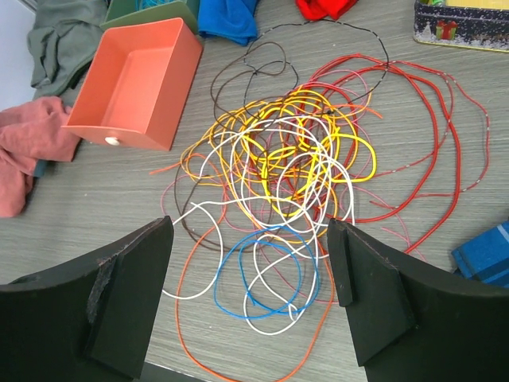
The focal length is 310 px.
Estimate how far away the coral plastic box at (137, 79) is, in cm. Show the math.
Actual size: about 21.0 cm
Edges: (114, 145), (159, 21)
Apparent size = sqrt((159 - 114)^2 + (145 - 21)^2) = 132 px
Distance = focal length * actual size / apparent size = 310 * 21.0 / 132 = 49.3 cm
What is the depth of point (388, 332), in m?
0.087
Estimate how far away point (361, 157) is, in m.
0.356
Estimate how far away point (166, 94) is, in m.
0.453
